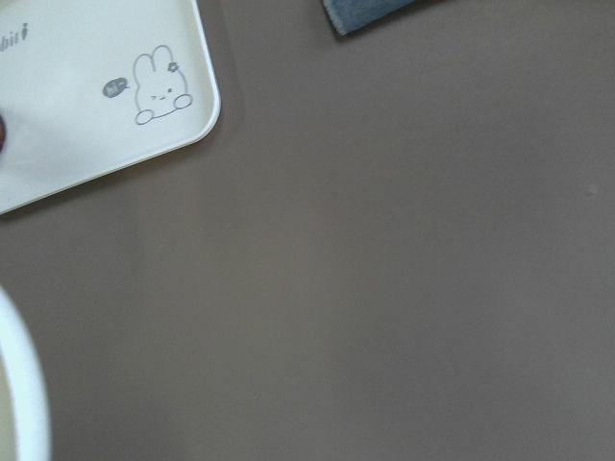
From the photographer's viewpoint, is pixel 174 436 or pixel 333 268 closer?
pixel 333 268

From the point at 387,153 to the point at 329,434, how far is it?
222 mm

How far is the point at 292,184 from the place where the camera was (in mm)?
359

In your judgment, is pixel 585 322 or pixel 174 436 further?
pixel 174 436

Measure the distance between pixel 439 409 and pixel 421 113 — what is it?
21.7cm

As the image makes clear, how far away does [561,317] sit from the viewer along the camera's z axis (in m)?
0.30

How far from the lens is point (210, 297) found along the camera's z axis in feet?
1.24

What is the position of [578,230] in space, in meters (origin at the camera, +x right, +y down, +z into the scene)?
(0.181, 0.001, 0.296)

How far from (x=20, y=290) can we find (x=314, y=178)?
1.054 feet

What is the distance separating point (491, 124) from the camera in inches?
12.39

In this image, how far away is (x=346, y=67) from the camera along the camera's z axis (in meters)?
0.35

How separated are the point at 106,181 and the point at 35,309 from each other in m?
0.15

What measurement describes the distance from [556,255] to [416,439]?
16.4 centimetres

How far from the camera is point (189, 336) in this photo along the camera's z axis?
15.08 inches

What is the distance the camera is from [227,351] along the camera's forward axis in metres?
0.37

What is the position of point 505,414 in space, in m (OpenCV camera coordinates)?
(0.137, 0.129, 0.307)

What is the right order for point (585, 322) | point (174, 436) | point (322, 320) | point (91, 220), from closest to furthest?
point (585, 322)
point (322, 320)
point (174, 436)
point (91, 220)

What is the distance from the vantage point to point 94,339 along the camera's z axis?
413 millimetres

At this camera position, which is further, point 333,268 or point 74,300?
point 74,300

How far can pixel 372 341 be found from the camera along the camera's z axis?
13.24 inches

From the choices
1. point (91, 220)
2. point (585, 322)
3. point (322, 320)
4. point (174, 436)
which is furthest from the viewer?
point (91, 220)

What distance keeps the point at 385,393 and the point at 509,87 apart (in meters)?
0.24

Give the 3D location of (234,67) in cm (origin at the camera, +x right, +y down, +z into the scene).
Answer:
(-6.3, -13.7, 37.8)
